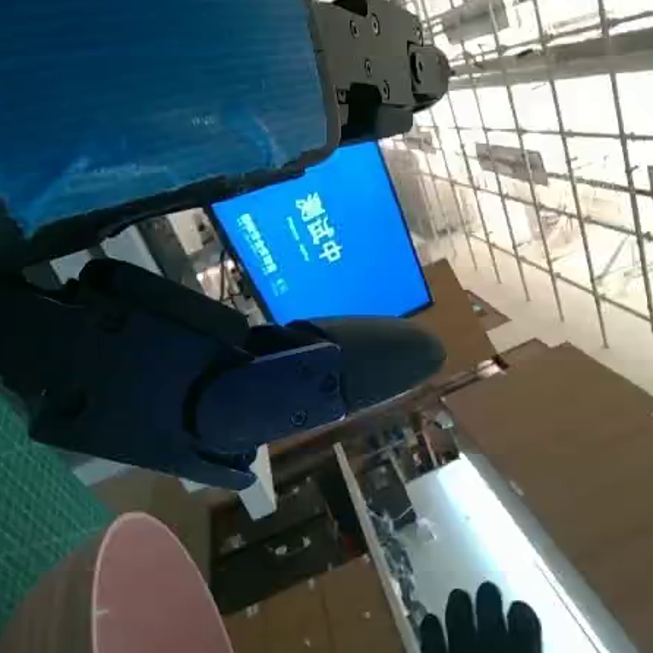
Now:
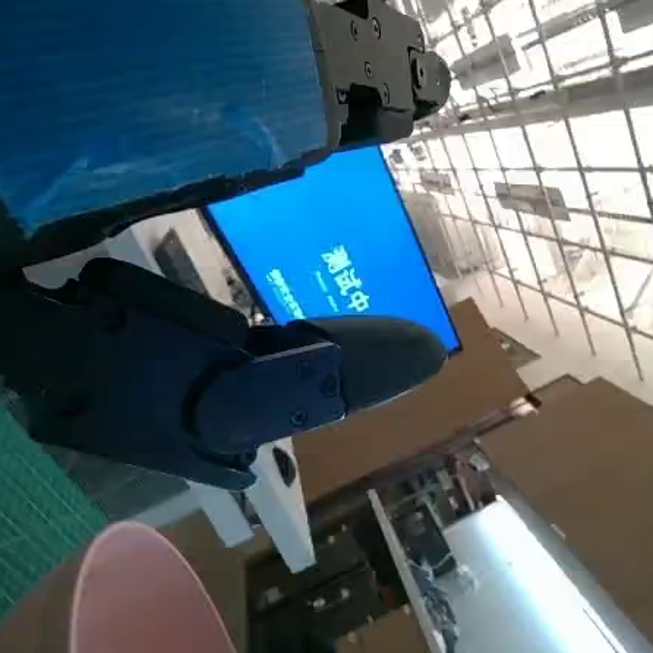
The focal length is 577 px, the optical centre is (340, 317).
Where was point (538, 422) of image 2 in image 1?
[504, 385]
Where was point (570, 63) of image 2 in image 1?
[560, 23]
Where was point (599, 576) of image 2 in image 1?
[552, 531]
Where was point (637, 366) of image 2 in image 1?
[603, 333]
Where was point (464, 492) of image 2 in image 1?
[428, 449]
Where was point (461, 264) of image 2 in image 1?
[438, 224]
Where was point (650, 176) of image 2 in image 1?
[631, 144]
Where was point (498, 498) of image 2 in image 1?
[460, 456]
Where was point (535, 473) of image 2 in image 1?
[497, 433]
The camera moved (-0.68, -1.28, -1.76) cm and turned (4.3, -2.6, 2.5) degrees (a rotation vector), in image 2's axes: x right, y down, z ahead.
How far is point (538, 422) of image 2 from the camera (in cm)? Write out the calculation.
Same point in image 1: (504, 385)
Lens distortion: small
With the camera's turn undone = (504, 385) rotated by (-4.3, 2.6, -2.5) degrees = (539, 423)
Parallax in x = 539 − 538 = 1 px, too small to triangulate
Depth ≈ 294.9 cm
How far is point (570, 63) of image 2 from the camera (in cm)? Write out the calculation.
Same point in image 1: (560, 23)
Lens distortion: small
With the camera's turn undone = (560, 23) rotated by (-4.3, 2.6, -2.5) degrees = (570, 61)
Parallax in y = 61 − 63 = -2 px, too small to triangulate
Depth ≈ 318.2 cm
